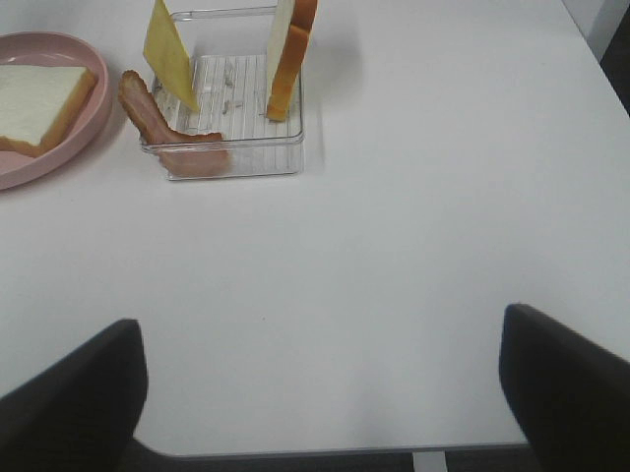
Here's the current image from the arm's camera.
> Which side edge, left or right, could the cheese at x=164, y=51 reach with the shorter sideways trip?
left
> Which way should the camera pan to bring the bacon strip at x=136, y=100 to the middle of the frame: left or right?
left
